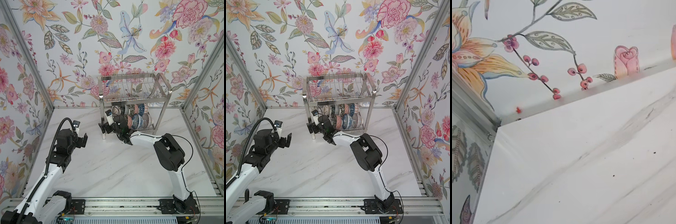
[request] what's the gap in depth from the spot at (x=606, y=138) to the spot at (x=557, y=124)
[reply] 7.6 cm
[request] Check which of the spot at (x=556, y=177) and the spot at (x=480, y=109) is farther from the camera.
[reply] The spot at (x=480, y=109)
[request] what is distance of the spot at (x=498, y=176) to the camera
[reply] 52.4 cm
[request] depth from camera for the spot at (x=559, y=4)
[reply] 51.6 cm
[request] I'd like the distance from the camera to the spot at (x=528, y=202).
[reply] 45.7 cm
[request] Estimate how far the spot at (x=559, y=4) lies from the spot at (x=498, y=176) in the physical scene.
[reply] 26.0 cm
